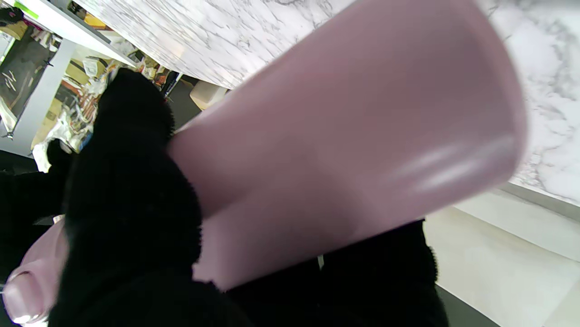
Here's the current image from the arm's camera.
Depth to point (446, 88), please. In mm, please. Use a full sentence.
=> The camera sees point (446, 88) at a depth of 63 mm.
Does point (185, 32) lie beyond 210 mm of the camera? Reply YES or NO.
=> YES
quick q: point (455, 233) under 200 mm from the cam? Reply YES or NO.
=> NO
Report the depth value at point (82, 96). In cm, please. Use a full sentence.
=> Point (82, 96) lies at roughly 226 cm from the camera.
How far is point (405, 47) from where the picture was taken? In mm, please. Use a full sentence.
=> From where the picture was taken, point (405, 47) is about 63 mm away.
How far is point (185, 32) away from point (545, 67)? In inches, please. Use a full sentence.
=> In the real scene, point (185, 32) and point (545, 67) are separated by 18 in, point to point.
